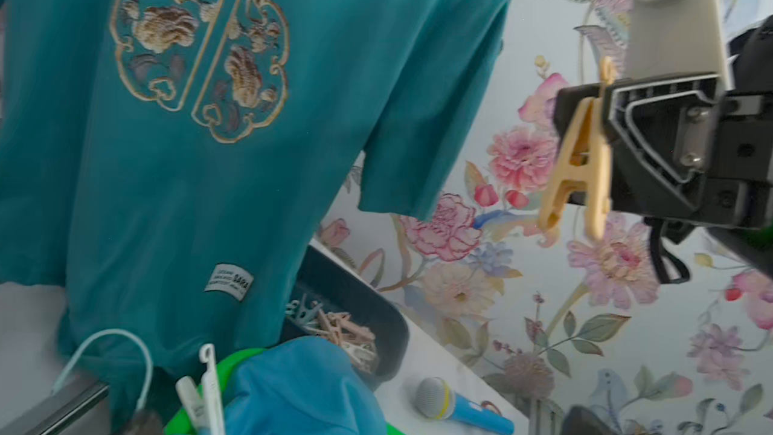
Scanning the photo from the right edge inward, does the white clothespin near [210, 385] show up earlier than the yellow clothespin near [581, 171]? Answer in JSON.
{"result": "no"}
Does the yellow clothespin near [581, 171] fail to be farther from the lens than the white clothespin near [210, 385]? Answer in JSON.
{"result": "yes"}
Placing cropped thumbnails of the yellow clothespin near [581, 171] and the white clothespin near [210, 385] side by side in their original left-to-right order, which would be at the left end, the white clothespin near [210, 385] or the yellow clothespin near [581, 171]? Answer in JSON.
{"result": "the white clothespin"}
Cropping in from just one edge, from which edge, top or bottom, would the white clothespin near [210, 385] survive longer than the yellow clothespin near [581, 171]? Answer in JSON.
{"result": "top"}
With focus locked on the yellow clothespin near [581, 171], does the white clothespin near [210, 385] sit in front of the focus or behind the focus? Answer in JSON.
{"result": "behind the focus"}
